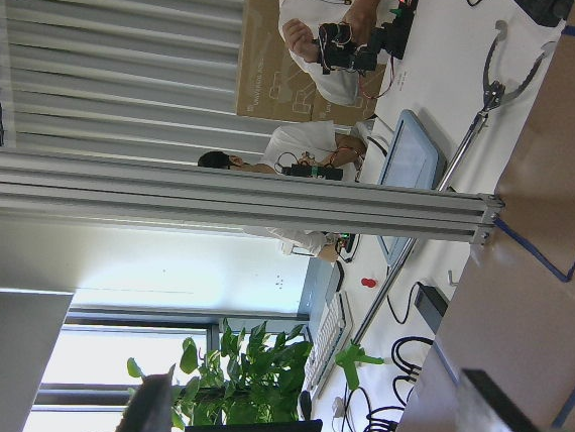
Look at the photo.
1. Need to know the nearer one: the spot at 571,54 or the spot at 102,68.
The spot at 571,54
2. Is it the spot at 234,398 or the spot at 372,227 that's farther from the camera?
The spot at 234,398
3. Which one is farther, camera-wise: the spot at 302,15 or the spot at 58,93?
The spot at 58,93
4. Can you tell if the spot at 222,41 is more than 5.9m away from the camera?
No
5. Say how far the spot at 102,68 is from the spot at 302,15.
2.16m
